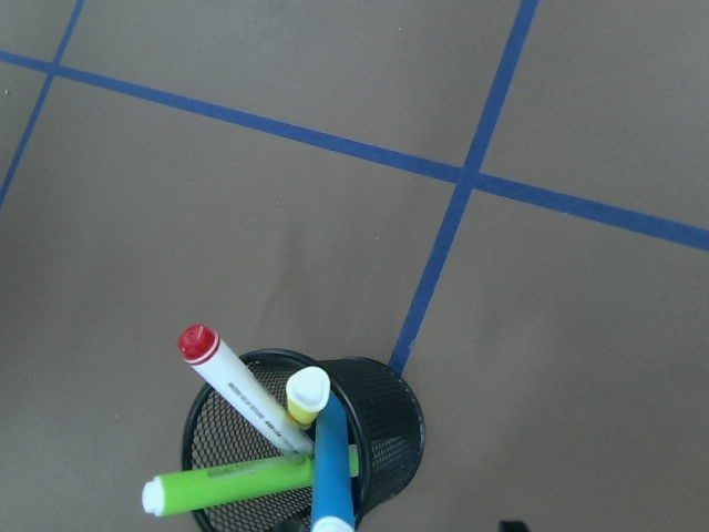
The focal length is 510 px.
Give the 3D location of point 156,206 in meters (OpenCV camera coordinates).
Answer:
(-0.152, -0.044, 0.392)

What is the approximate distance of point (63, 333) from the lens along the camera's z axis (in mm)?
409

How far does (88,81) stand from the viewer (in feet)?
1.467

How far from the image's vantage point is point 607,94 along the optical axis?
27.8 cm

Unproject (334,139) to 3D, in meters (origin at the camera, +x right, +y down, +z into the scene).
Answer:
(-0.014, -0.083, 0.340)

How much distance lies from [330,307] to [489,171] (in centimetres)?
12.6

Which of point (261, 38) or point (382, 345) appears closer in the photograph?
point (382, 345)

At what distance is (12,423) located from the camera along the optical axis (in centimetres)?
41.5

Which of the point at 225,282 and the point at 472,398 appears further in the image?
the point at 225,282

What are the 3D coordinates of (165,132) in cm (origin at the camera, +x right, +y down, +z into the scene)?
(-14.8, -10.3, 40.1)

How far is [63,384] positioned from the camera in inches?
15.74

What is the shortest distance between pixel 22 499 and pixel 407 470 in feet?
1.063

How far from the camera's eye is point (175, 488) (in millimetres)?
210

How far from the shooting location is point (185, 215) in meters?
0.380

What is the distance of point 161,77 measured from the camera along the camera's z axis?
1.355ft

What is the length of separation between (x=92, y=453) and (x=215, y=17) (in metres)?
0.345

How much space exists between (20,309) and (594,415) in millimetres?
442

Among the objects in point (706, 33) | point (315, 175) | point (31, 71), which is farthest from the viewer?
point (31, 71)

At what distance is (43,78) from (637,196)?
0.501 meters

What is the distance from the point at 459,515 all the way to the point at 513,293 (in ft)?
0.403

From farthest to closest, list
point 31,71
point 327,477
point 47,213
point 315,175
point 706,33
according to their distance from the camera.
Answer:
1. point 31,71
2. point 47,213
3. point 315,175
4. point 706,33
5. point 327,477

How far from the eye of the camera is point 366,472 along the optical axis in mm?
211

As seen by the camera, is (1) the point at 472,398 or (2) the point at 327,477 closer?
(2) the point at 327,477
